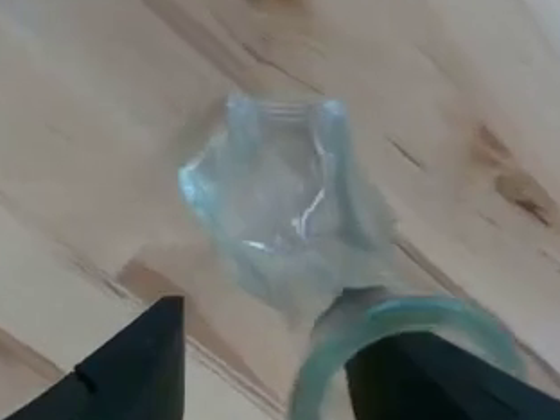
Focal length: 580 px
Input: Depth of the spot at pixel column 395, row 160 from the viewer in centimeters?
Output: The spot at pixel column 395, row 160 sits about 21.6 cm away.
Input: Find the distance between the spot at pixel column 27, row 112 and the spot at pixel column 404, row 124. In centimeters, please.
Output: I get 12.9 cm.
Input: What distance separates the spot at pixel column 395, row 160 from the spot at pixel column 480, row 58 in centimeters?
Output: Roughly 4.4 cm.
